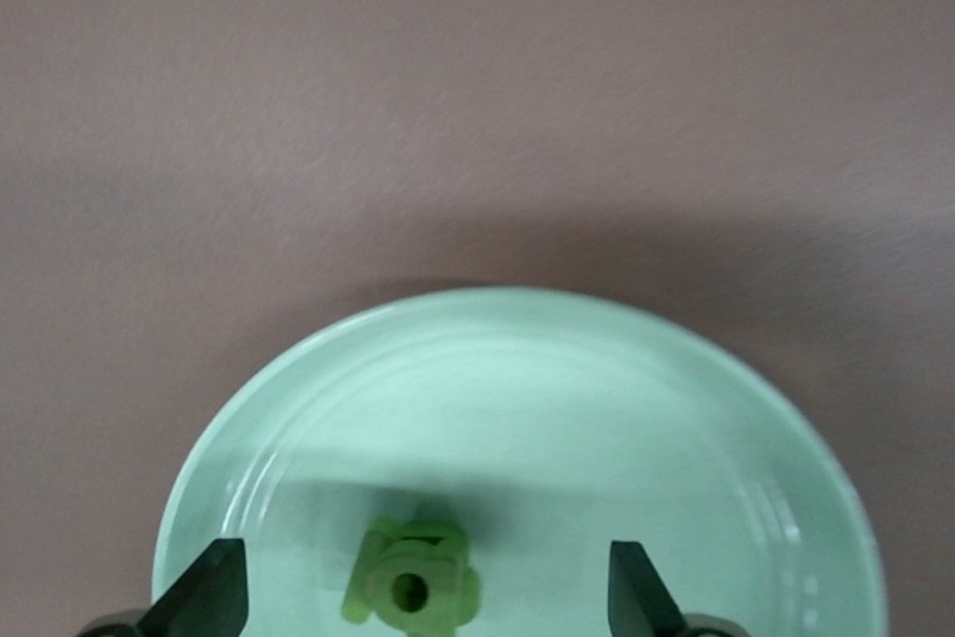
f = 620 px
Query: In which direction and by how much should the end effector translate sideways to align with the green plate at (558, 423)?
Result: Roughly 0.037 m to the right.
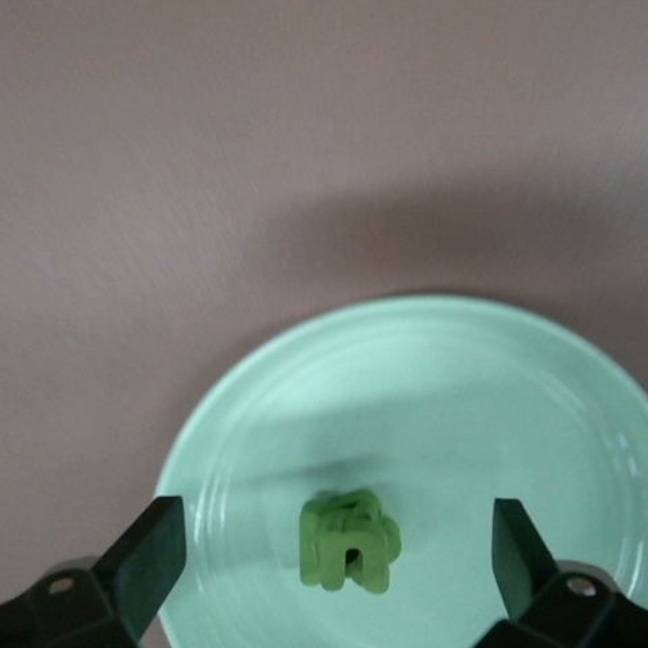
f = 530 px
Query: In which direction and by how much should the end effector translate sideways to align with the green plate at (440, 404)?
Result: Roughly 0.037 m to the right.
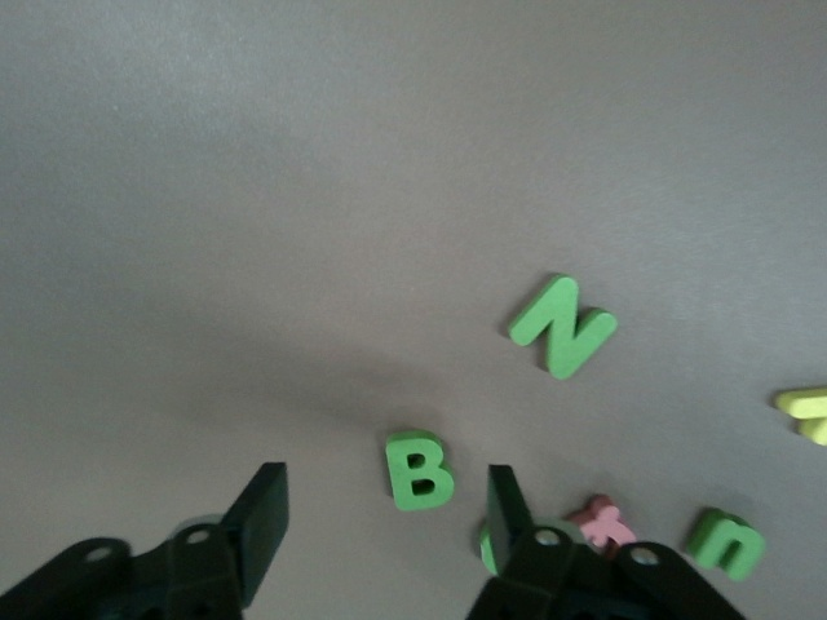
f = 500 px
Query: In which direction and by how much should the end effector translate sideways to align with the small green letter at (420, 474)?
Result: Roughly 0.011 m to the right.
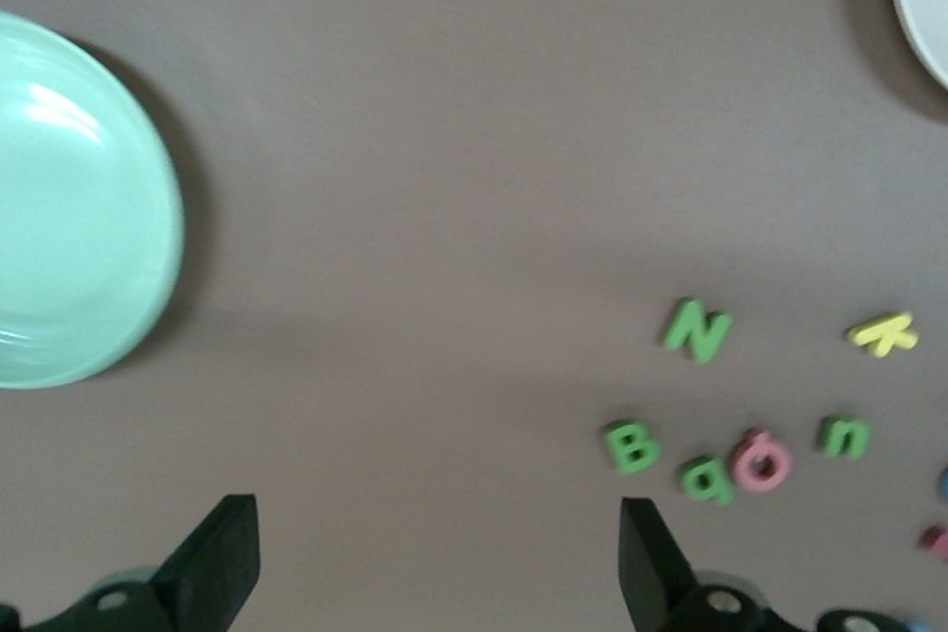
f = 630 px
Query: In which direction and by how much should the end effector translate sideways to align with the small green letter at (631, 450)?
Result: Roughly 0.104 m to the right.
